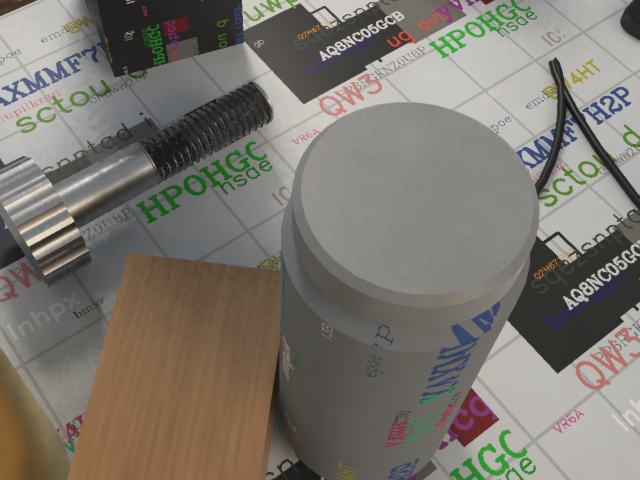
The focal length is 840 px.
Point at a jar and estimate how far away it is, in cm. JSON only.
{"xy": [395, 283], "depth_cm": 18.0}
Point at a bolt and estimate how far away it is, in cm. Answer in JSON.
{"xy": [116, 180], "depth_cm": 32.7}
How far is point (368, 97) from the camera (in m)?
0.397
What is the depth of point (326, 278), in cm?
18.7
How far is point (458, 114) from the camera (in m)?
0.206
